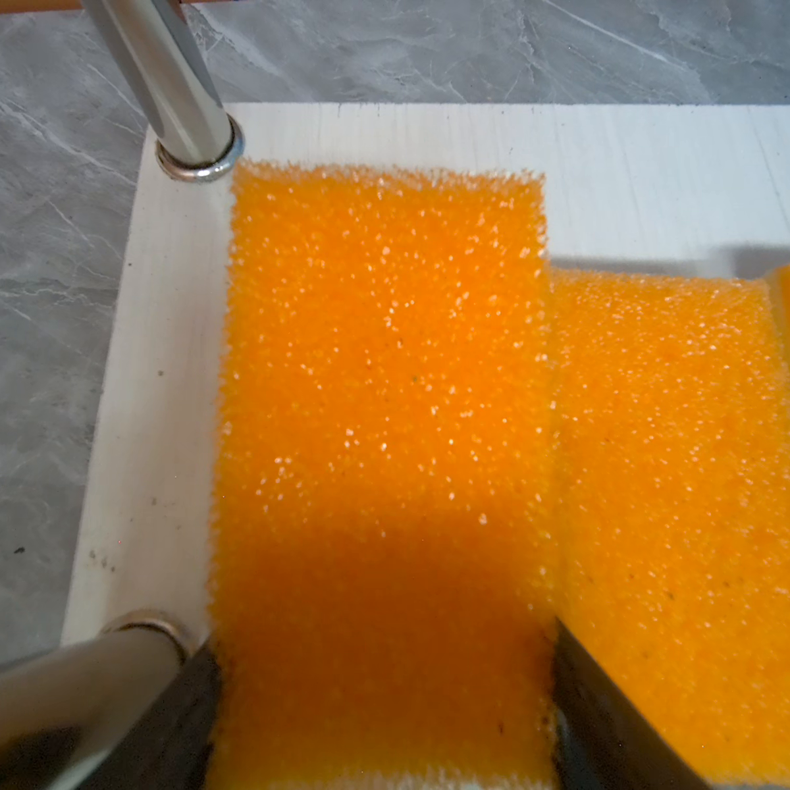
Rotate this picture by 180°. Which side is the orange-topped sponge at 382,577 on relative to the orange sponge at 703,604, left or right? Answer in JSON.
Answer:
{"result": "right"}
On which side should I place a label so it sits over the orange sponge at 703,604, right or left? Answer in JSON.
Answer:
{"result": "right"}
